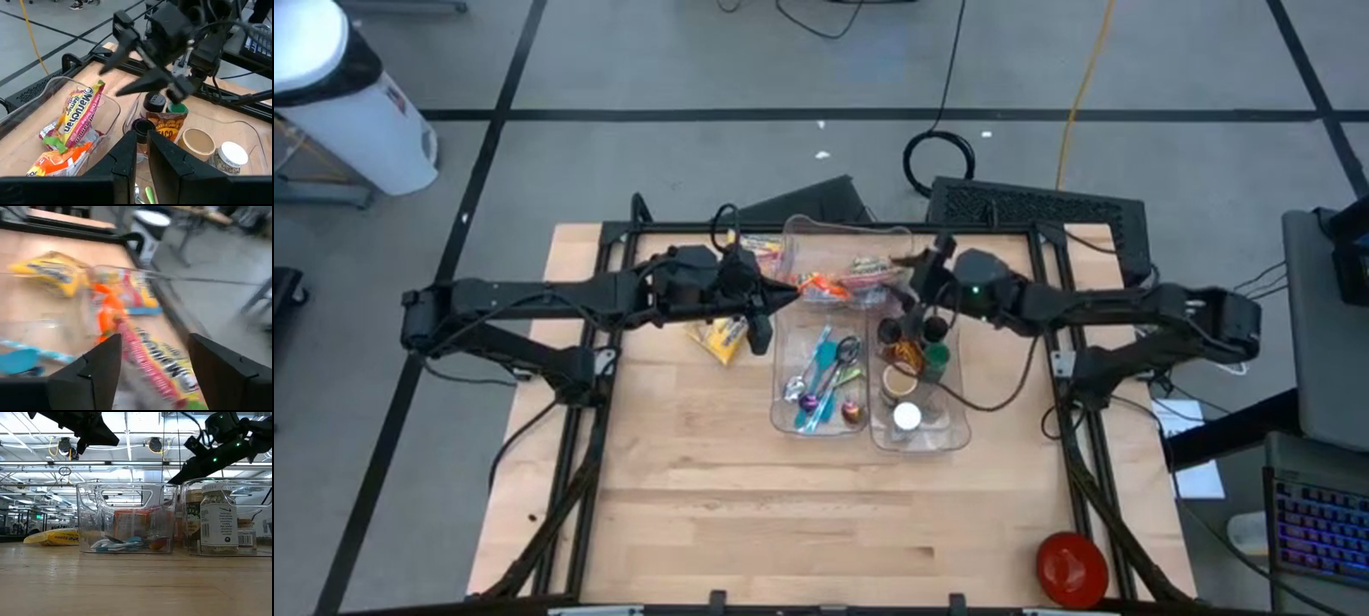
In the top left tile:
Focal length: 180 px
The distance from the camera to the snack packet near [75, 116] is 12.0 inches.
In camera coordinates, the spot at [52, 54] has a depth of 85.6 inches.
As the crow flies, the snack packet near [75, 116] to the spot at [52, 54] is 85.2 inches.
Between the spot at [212, 125] and the spot at [195, 147], the more distant from the lens is the spot at [212, 125].
